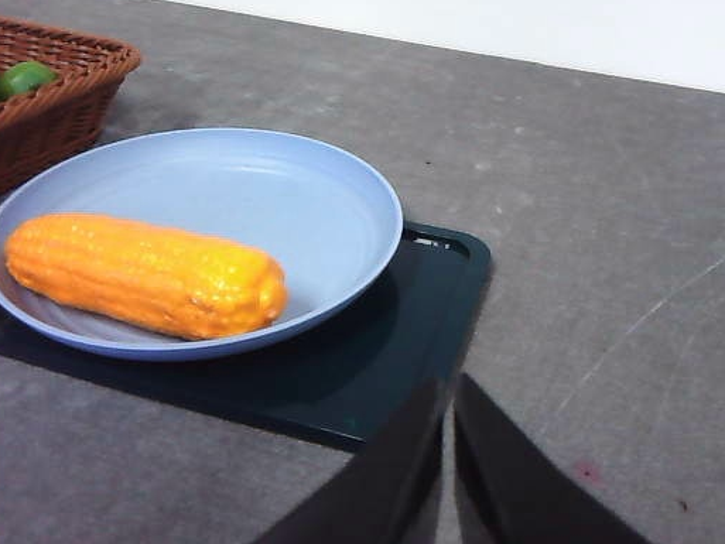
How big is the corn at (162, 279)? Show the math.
Real size ≈ 12.9 cm
Opposite edges: (6, 247), (284, 305)
Size in pixels = √((284 - 6)² + (305 - 247)²) = 284 px
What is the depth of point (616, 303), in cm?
35.1
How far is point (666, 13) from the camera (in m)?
0.650
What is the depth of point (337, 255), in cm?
34.5
